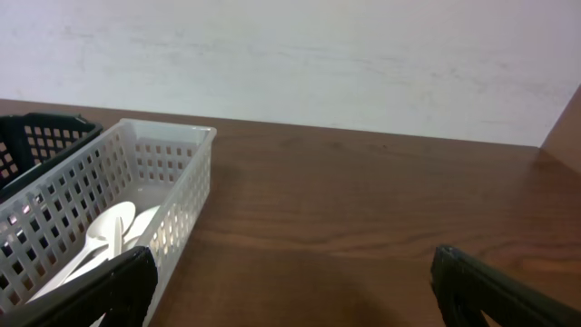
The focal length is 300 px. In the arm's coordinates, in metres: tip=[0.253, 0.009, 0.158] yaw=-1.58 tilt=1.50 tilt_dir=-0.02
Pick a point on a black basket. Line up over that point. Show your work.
Black basket: pixel (43, 137)
Spot straight below the gripper: below the image
Gap right in the image ≈ -0.300 m
Gap up in the image ≈ 0.264 m
Image right, in the arm's axes = (cos(yaw), sin(yaw)) = (cos(-1.58), sin(-1.58)) = (-0.009, -1.000)
Image up, in the arm's axes = (-sin(yaw), cos(yaw)) = (1.000, -0.009)
Move = gap right × image right + gap up × image up = -0.300 × (-0.009, -1.000) + 0.264 × (1.000, -0.009) = (0.267, 0.298) m
Goal = tip + move = (0.253, 0.009) + (0.267, 0.298) = (0.520, 0.307) m
Distance to move = √(0.267² + 0.298²) = 0.400 m
Already lined up (within 0.02 m)? 0.400 ≥ 0.02, so no
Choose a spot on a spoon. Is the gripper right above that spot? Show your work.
Spoon: pixel (102, 228)
Spot straight below the gripper: below the image
Gap right in the image ≈ -0.187 m
Gap up in the image ≈ 0.167 m
Image right, in the arm's axes = (cos(yaw), sin(yaw)) = (cos(-1.58), sin(-1.58)) = (-0.009, -1.000)
Image up, in the arm's axes = (-sin(yaw), cos(yaw)) = (1.000, -0.009)
Move = gap right × image right + gap up × image up = -0.187 × (-0.009, -1.000) + 0.167 × (1.000, -0.009) = (0.169, 0.185) m
Goal = tip + move = (0.253, 0.009) + (0.169, 0.185) = (0.422, 0.194) m
Distance to move = √(0.169² + 0.185²) = 0.251 m
Lined up (within 0.02 m)? 0.251 ≥ 0.02, so no
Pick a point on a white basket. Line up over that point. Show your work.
White basket: pixel (142, 164)
Spot straight below the gripper: below the image
Gap right in the image ≈ -0.183 m
Gap up in the image ≈ 0.265 m
Image right, in the arm's axes = (cos(yaw), sin(yaw)) = (cos(-1.58), sin(-1.58)) = (-0.009, -1.000)
Image up, in the arm's axes = (-sin(yaw), cos(yaw)) = (1.000, -0.009)
Move = gap right × image right + gap up × image up = -0.183 × (-0.009, -1.000) + 0.265 × (1.000, -0.009) = (0.267, 0.181) m
Goal = tip + move = (0.253, 0.009) + (0.267, 0.181) = (0.520, 0.190) m
Distance to move = √(0.267² + 0.181²) = 0.323 m
Already lined up (within 0.02 m)? 0.323 ≥ 0.02, so no
